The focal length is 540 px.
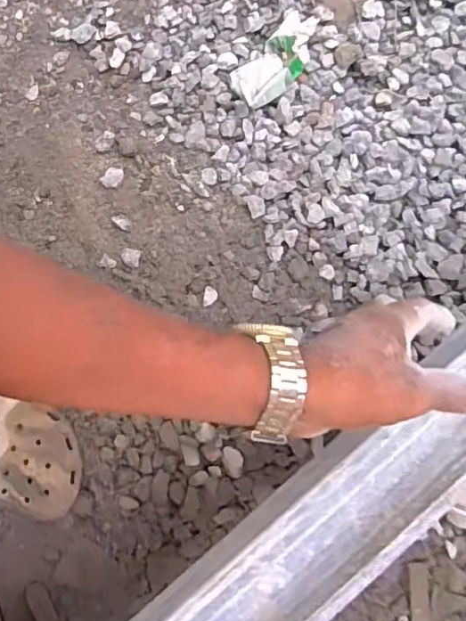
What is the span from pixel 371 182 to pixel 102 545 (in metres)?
0.558

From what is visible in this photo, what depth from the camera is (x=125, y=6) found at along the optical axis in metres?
0.655

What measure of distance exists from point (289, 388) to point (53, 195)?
1.446ft

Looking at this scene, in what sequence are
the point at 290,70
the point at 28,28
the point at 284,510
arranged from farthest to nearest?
the point at 290,70 > the point at 28,28 > the point at 284,510

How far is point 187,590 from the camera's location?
0.458 metres

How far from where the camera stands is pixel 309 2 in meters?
0.734

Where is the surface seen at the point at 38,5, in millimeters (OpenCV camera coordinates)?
(-256, -405, 624)

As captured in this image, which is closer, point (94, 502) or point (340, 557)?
point (340, 557)

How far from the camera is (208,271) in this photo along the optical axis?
680 mm

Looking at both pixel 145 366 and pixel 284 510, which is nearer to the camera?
pixel 145 366

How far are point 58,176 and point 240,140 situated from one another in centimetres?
24.5

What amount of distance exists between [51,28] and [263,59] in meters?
0.290

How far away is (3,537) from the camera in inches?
25.76

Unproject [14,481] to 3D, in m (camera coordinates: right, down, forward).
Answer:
(-0.246, 0.187, 0.607)

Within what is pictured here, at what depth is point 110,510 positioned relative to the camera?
679 millimetres

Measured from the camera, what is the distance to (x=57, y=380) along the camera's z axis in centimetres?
29.9

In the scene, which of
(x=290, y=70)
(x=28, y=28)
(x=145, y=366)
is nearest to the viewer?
(x=145, y=366)

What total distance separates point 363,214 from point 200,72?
0.282 metres

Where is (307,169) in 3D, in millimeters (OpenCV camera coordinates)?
(94, -188, 715)

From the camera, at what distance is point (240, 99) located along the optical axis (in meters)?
0.696

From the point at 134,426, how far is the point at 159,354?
1.287 feet

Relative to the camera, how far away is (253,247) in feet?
2.252

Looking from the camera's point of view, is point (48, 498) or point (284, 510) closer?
point (284, 510)
